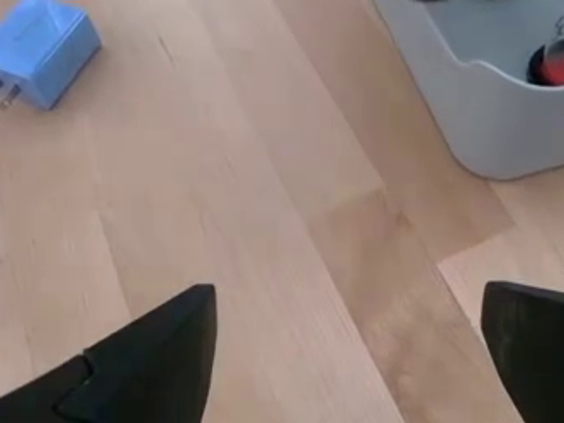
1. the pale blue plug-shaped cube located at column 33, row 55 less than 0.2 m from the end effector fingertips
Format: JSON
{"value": false}
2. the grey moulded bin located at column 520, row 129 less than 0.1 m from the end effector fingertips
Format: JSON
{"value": false}
